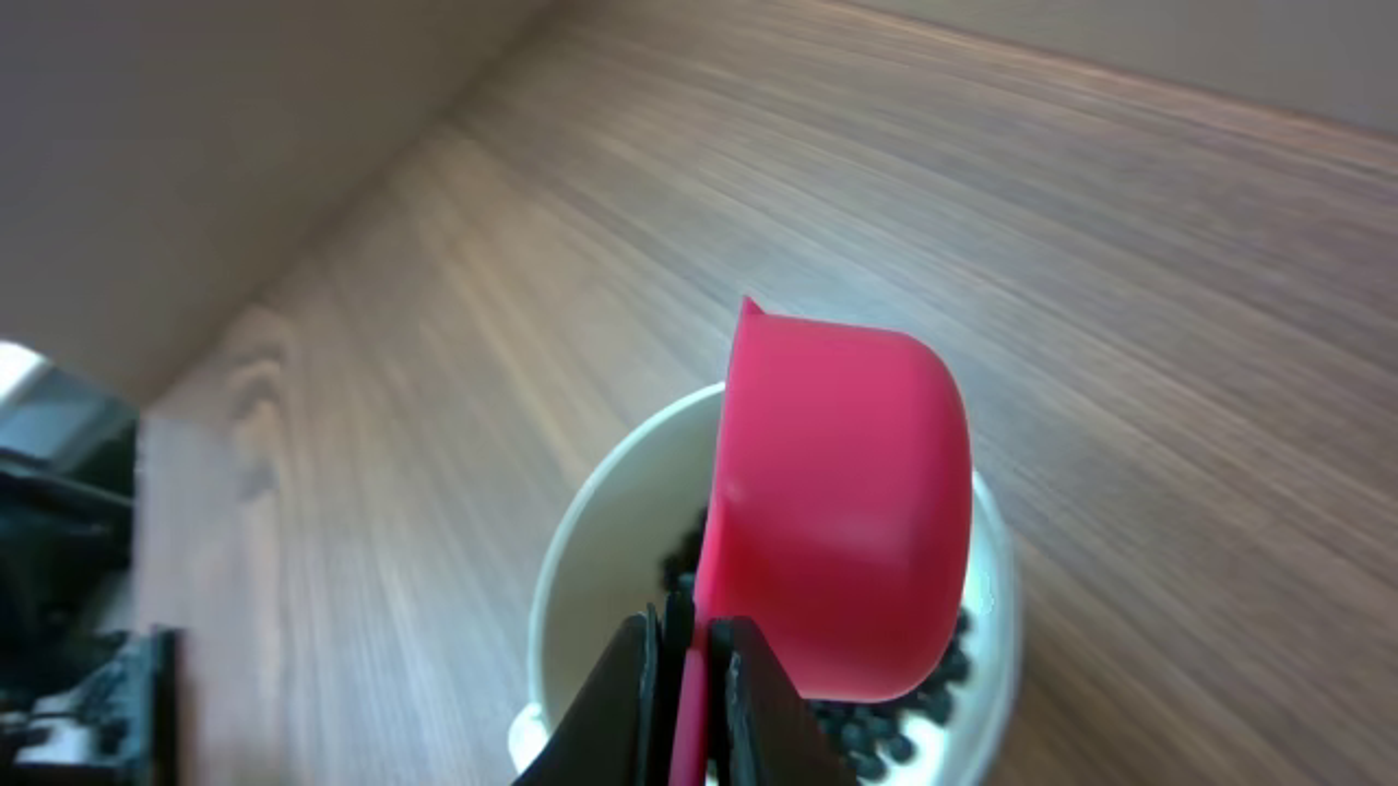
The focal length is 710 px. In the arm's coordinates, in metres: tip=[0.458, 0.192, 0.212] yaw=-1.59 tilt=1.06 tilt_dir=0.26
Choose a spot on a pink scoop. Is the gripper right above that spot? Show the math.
Pink scoop: at (877, 570)
Going straight down, the gripper lands at: (690, 651)
Gap right in the picture ≈ 0.020 m
Gap up in the picture ≈ 0.018 m
Picture right, in the arm's axes = (cos(yaw), sin(yaw)) = (cos(-1.59), sin(-1.59)) = (-0.019, -1.000)
Picture up, in the arm's axes = (-sin(yaw), cos(yaw)) = (1.000, -0.019)
Move = gap right × picture right + gap up × picture up = 0.020 × (-0.019, -1.000) + 0.018 × (1.000, -0.019) = (0.018, -0.020) m
Goal = tip + move = (0.458, 0.192) + (0.018, -0.020) = (0.476, 0.172) m
Length of the move = √(0.018² + (-0.020)²) = 0.027 m
Lined up (within 0.02 m)? 0.027 ≥ 0.02, so no
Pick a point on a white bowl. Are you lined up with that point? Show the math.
White bowl: at (634, 511)
Going straight down, the gripper lands at: (690, 651)
Gap right in the picture ≈ -0.102 m
Gap up in the picture ≈ 0.095 m
Picture right, in the arm's axes = (cos(yaw), sin(yaw)) = (cos(-1.59), sin(-1.59)) = (-0.019, -1.000)
Picture up, in the arm's axes = (-sin(yaw), cos(yaw)) = (1.000, -0.019)
Move = gap right × picture right + gap up × picture up = -0.102 × (-0.019, -1.000) + 0.095 × (1.000, -0.019) = (0.097, 0.100) m
Goal = tip + move = (0.458, 0.192) + (0.097, 0.100) = (0.555, 0.292) m
Length of the move = √(0.097² + 0.100²) = 0.139 m
Lined up (within 0.02 m)? 0.139 ≥ 0.02, so no
